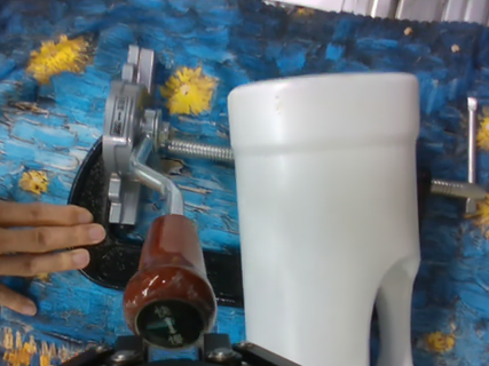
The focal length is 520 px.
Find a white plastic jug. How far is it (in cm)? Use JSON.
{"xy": [330, 224], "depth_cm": 32.9}
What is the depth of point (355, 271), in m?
0.332
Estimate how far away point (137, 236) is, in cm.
44.8
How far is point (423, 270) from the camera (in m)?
0.437
